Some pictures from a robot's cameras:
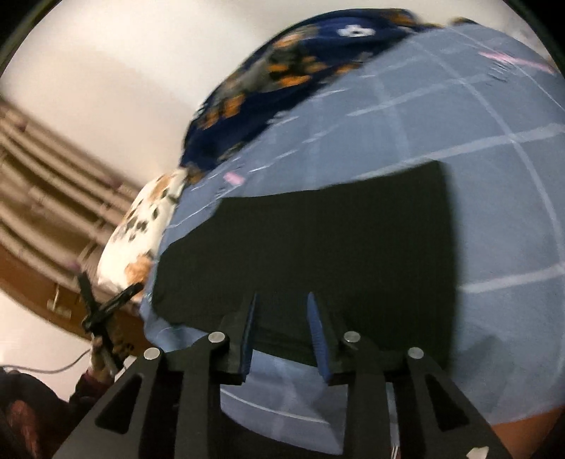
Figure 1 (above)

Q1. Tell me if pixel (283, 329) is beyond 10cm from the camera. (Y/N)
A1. Y

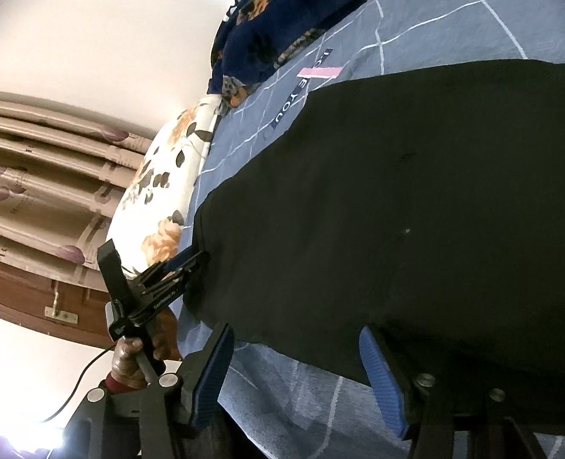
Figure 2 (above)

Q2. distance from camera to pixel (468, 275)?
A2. Roughly 8.9cm

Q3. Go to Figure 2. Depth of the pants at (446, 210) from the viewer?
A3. Roughly 10.7cm

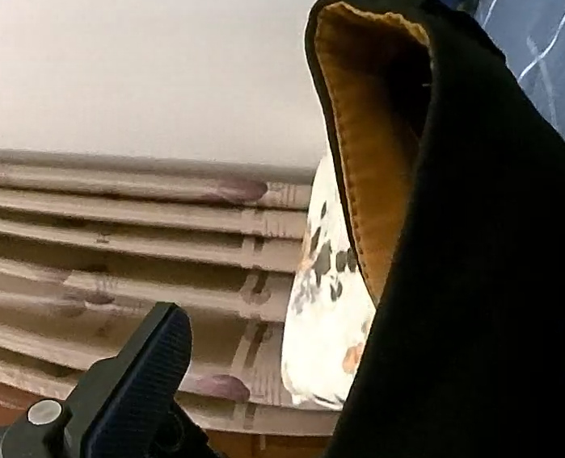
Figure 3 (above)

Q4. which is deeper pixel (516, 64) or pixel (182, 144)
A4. Pixel (182, 144)

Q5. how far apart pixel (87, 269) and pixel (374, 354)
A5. Roughly 141.2cm

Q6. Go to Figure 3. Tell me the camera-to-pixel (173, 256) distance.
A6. Roughly 135.0cm

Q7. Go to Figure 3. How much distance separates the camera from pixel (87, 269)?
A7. Roughly 137.4cm

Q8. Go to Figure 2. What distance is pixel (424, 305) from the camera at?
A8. Roughly 10.2cm

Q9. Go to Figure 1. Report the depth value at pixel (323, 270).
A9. Roughly 18.6cm

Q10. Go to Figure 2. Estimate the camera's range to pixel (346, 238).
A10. Roughly 15.6cm

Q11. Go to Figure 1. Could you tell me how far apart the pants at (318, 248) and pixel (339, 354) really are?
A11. Roughly 13.4cm

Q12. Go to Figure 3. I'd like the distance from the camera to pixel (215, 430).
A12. Roughly 130.7cm

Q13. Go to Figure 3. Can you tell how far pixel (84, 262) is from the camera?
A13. Roughly 138.6cm

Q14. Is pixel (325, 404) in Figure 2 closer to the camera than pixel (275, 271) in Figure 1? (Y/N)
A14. Y

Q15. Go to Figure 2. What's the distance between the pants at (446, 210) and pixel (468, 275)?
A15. Roughly 3.3cm

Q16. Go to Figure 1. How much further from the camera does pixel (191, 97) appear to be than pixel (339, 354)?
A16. Roughly 53.2cm

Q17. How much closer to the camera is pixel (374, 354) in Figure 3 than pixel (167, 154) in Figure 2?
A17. 65.7cm

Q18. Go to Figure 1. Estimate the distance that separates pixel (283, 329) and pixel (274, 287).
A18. Roughly 4.6cm

